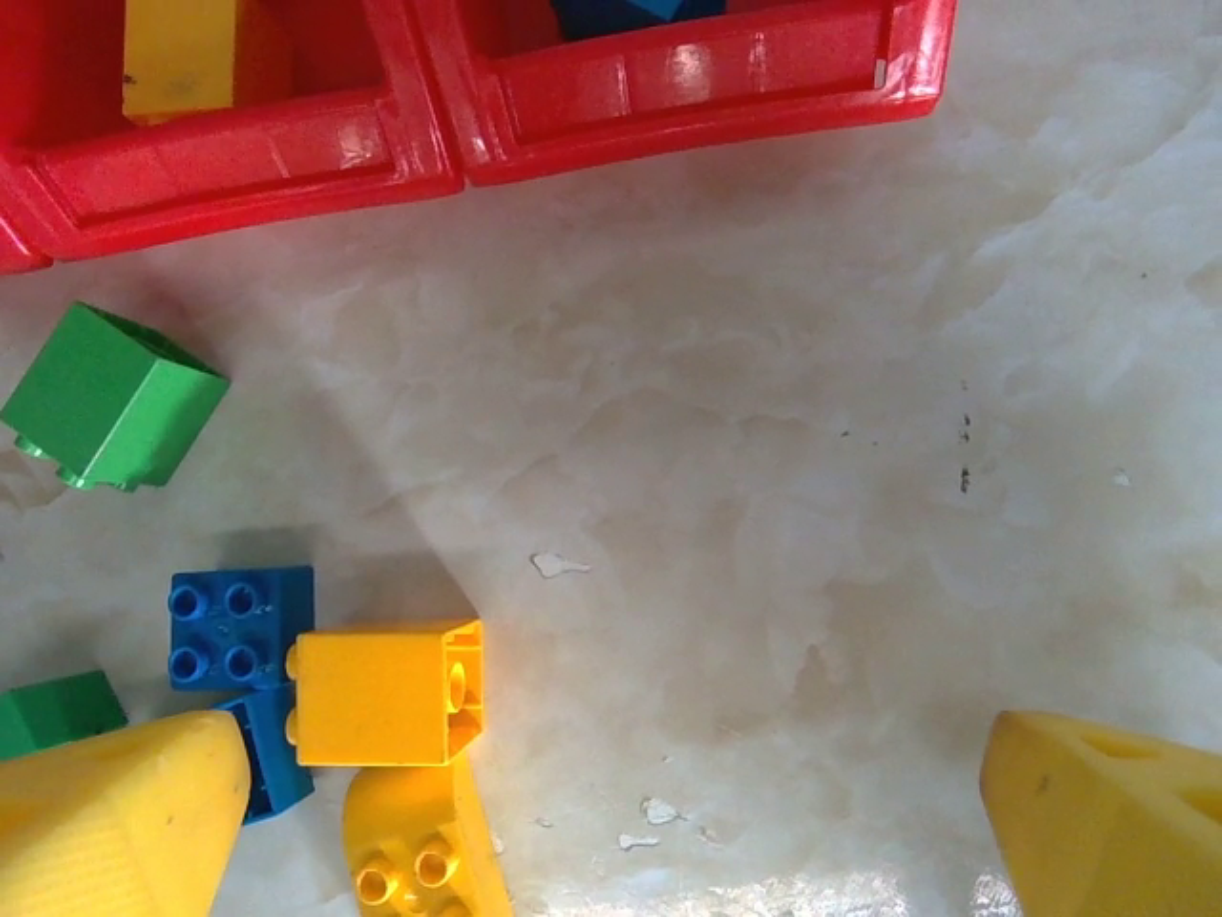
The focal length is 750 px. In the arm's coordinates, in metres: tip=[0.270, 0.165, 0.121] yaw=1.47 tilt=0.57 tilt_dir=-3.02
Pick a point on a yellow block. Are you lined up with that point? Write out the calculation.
Yellow block: at (392, 692)
Spot straight below the gripper: (672, 639)
Offset right in the picture ≈ -0.065 m
Offset up in the picture ≈ -0.010 m
Picture right, in the arm's axes = (cos(yaw), sin(yaw)) = (cos(1.47), sin(1.47)) = (0.101, 0.995)
Picture up, in the arm's axes = (-sin(yaw), cos(yaw)) = (-0.995, 0.101)
Move = offset right × picture right + offset up × picture up = -0.065 × (0.101, 0.995) + (-0.010) × (-0.995, 0.101) = (0.003, -0.066) m
New position = tip + move = (0.270, 0.165) + (0.003, -0.066) = (0.273, 0.099) m
Distance to move = √(0.003² + (-0.066)²) = 0.066 m
Lined up (within 0.02 m)? 0.066 ≥ 0.02, so no
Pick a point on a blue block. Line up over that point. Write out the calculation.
Blue block: at (237, 625)
Spot straight below the gripper: (672, 639)
Offset right in the picture ≈ -0.115 m
Offset up in the picture ≈ 0.004 m
Picture right, in the arm's axes = (cos(yaw), sin(yaw)) = (cos(1.47), sin(1.47)) = (0.101, 0.995)
Picture up, in the arm's axes = (-sin(yaw), cos(yaw)) = (-0.995, 0.101)
Move = offset right × picture right + offset up × picture up = -0.115 × (0.101, 0.995) + 0.004 × (-0.995, 0.101) = (-0.016, -0.114) m
New position = tip + move = (0.270, 0.165) + (-0.016, -0.114) = (0.254, 0.051) m
Distance to move = √((-0.016)² + (-0.114)²) = 0.115 m
Lined up already (within 0.02 m)? 0.115 ≥ 0.02, so no
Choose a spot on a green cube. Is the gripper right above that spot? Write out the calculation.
Green cube: at (111, 402)
Spot straight below the gripper: (672, 639)
Offset right in the picture ≈ -0.145 m
Offset up in the picture ≈ 0.064 m
Picture right, in the arm's axes = (cos(yaw), sin(yaw)) = (cos(1.47), sin(1.47)) = (0.101, 0.995)
Picture up, in the arm's axes = (-sin(yaw), cos(yaw)) = (-0.995, 0.101)
Move = offset right × picture right + offset up × picture up = -0.145 × (0.101, 0.995) + 0.064 × (-0.995, 0.101) = (-0.078, -0.138) m
New position = tip + move = (0.270, 0.165) + (-0.078, -0.138) = (0.192, 0.027) m
Distance to move = √((-0.078)² + (-0.138)²) = 0.159 m
Lined up (within 0.02 m)? 0.159 ≥ 0.02, so no
